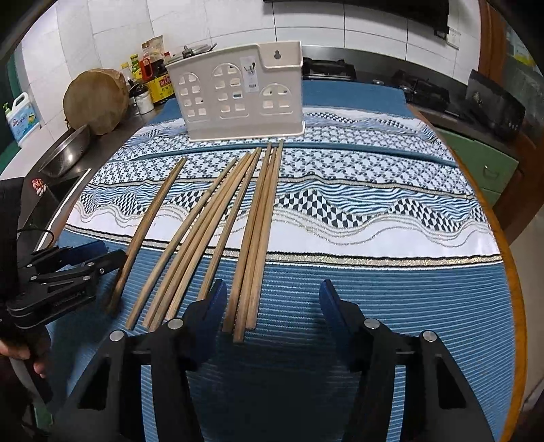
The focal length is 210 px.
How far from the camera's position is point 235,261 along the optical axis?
0.582ft

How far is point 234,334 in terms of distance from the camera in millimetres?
139

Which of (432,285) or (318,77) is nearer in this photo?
(432,285)

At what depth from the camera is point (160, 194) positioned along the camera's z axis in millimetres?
243

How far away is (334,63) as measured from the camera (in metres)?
0.597

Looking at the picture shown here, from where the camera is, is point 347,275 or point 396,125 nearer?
point 347,275

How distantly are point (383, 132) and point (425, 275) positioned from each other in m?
0.246

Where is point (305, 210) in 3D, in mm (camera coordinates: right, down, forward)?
(33, -20, 200)

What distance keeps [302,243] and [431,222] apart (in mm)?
148

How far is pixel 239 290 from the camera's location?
6.27 inches

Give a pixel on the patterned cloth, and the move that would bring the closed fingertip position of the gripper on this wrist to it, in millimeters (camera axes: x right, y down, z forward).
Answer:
(374, 218), offset (100, -49, 59)

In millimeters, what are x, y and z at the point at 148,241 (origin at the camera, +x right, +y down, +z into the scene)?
(-134, 11, 201)

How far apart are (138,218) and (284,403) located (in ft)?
0.820

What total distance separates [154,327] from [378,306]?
182 mm

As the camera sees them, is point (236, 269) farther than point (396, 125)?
No

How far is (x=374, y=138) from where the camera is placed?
0.263m

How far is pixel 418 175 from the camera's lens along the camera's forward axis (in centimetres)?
21.8

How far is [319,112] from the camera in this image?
33.9 cm
